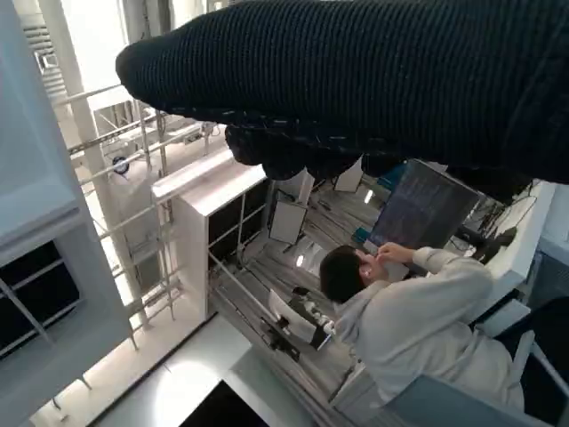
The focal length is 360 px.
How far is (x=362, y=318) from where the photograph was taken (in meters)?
1.105

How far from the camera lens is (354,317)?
1.117m

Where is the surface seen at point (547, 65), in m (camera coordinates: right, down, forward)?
(0.037, -0.021, 0.050)

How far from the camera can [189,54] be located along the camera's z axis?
7.8 cm

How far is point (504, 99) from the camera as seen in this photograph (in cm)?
5.5

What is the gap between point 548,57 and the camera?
5.0cm

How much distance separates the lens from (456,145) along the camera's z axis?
6.2 centimetres

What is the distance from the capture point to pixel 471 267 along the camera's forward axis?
3.369ft

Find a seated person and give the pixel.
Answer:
[400, 311]

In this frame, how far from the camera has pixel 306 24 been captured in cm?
6.7
